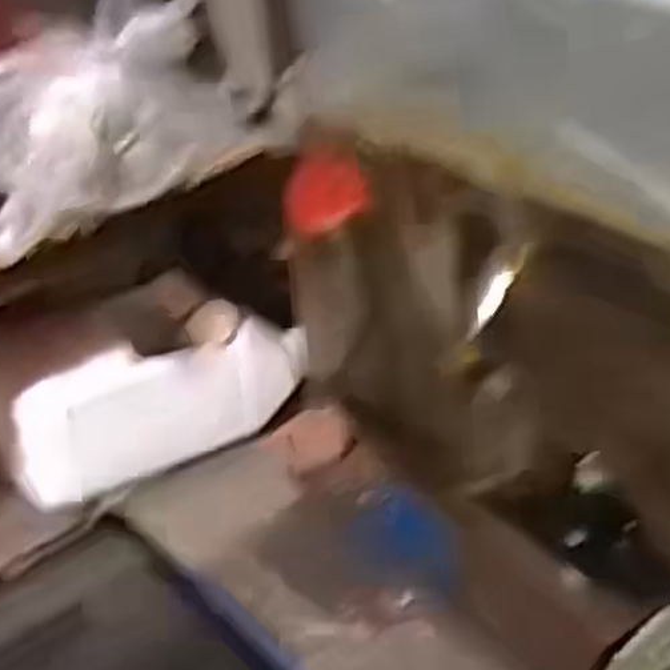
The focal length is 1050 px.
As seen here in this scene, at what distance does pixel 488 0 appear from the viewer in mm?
658

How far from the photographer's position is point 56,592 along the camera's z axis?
0.88 m

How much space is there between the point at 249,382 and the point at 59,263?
0.773ft

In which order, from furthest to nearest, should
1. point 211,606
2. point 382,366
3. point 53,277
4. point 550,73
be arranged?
point 53,277 → point 382,366 → point 211,606 → point 550,73

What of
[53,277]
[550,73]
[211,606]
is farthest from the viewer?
[53,277]

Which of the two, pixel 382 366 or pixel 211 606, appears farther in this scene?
pixel 382 366

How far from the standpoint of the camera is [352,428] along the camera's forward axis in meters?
1.01

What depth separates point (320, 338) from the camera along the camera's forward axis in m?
0.98

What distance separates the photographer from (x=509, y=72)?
2.203 ft

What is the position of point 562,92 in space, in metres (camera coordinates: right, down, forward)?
(0.136, -0.144, 0.651)

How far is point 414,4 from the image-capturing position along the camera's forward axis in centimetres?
71.4

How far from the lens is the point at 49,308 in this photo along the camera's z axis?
1046mm

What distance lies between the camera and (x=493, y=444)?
0.95 m

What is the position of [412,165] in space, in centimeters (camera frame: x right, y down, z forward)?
(5.8, -12.5, 80.3)

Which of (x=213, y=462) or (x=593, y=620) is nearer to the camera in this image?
(x=593, y=620)

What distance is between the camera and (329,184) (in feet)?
2.87

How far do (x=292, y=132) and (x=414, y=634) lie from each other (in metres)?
0.40

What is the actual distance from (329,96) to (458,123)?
0.13 meters

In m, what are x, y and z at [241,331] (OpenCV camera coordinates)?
(-0.084, -0.003, 0.955)

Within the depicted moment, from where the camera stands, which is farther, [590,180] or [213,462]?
[213,462]

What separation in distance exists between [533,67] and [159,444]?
0.47 meters

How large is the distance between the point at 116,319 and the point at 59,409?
0.728ft

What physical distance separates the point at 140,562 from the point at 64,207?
329mm
